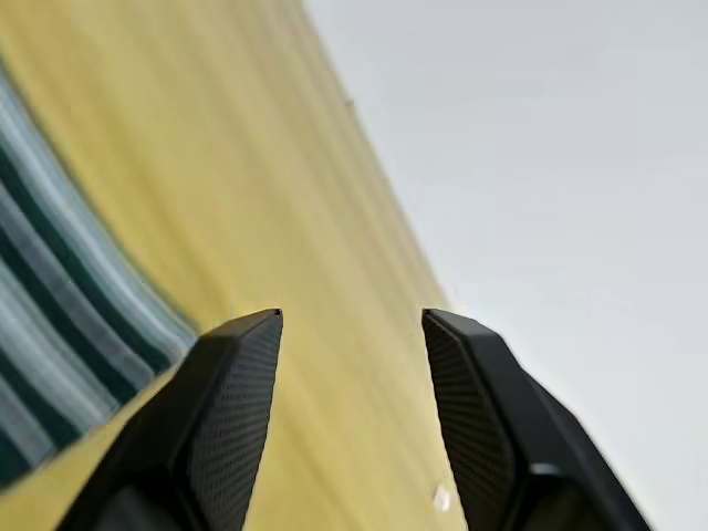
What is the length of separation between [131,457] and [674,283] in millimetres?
600

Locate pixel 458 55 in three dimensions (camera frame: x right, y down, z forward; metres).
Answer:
(0.144, -0.320, 0.466)

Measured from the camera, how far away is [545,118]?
44.4cm

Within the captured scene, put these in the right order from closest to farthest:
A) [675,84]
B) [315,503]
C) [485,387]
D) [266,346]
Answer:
1. [485,387]
2. [266,346]
3. [315,503]
4. [675,84]

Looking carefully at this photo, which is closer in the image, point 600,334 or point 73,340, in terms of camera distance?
point 73,340

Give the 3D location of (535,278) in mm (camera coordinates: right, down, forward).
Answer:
(273, -13, 506)

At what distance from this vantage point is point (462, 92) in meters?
0.479

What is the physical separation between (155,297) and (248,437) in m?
0.107

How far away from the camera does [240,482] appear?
6.9 cm

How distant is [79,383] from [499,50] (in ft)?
1.821

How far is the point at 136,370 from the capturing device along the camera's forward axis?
134 millimetres

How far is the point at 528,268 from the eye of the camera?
0.506 meters

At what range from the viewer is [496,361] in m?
0.066

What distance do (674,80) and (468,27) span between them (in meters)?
0.256

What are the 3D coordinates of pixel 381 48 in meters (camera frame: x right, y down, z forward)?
(0.039, -0.356, 0.501)

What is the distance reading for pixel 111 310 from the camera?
13.4 cm

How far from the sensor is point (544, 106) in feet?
1.450

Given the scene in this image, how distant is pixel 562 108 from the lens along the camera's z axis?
434mm

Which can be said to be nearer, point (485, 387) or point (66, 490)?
point (485, 387)

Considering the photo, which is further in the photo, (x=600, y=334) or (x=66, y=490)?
(x=600, y=334)

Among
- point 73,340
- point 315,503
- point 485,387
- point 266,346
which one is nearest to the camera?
point 485,387

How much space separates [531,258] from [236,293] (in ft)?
1.478
